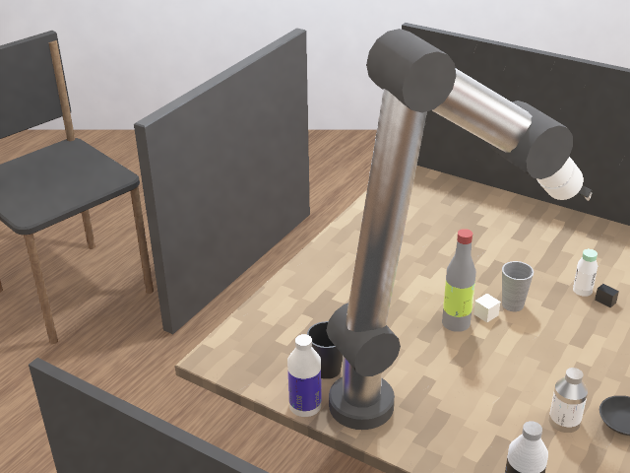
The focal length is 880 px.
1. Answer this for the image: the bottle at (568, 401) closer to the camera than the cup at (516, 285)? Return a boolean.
True
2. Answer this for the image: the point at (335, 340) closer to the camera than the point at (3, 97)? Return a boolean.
True
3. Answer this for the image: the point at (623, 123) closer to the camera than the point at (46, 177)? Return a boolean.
True
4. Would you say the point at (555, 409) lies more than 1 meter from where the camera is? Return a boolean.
True
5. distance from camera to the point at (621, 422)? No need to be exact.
It's 1.6 meters away.
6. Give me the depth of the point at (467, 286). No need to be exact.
1.8 meters.
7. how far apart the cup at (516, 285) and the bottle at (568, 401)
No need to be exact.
Best guess: 0.3 meters.
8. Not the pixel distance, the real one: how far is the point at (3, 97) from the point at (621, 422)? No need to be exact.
Around 2.1 meters.
